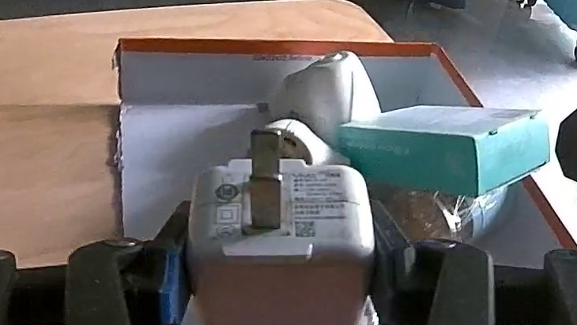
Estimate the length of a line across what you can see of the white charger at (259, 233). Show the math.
Physical size: about 3.7 cm
Endpoints: (188, 232), (373, 237)
Apparent size = sqrt((373 - 188)^2 + (237 - 232)^2) = 185 px
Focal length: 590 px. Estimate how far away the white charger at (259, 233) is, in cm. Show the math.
Depth = focal length * physical size / apparent size = 590 * 3.7 / 185 = 11.8 cm
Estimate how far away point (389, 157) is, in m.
0.296
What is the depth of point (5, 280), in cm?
8.5
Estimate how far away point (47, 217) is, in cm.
29.2
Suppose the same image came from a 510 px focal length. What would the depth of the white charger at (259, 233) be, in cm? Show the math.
Depth = focal length * physical size / apparent size = 510 * 3.7 / 185 = 10.2 cm
